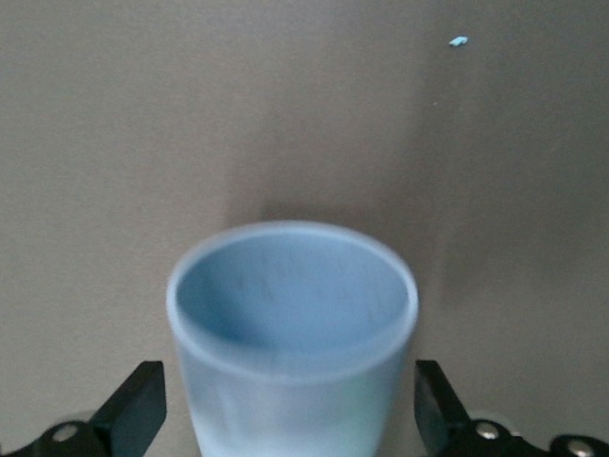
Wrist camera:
Report the depth value at the surface at 445,120. Roughly is fine.
Looking through the camera, the surface at 445,120 is about 191 millimeters away.
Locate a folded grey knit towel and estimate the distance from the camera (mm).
The camera can't see the folded grey knit towel from here.
At what distance from the camera does the surface at 52,443 appear? Roughly is fine.
The z-distance from the camera to the surface at 52,443 is 103 millimeters.
